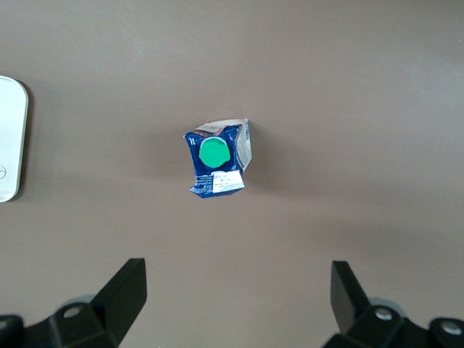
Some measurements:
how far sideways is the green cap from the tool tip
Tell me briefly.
1.6 inches to the left, approximately.
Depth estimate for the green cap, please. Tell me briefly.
Maybe 13.7 inches.
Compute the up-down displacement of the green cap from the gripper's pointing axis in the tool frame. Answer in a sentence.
It's 1.6 inches up.
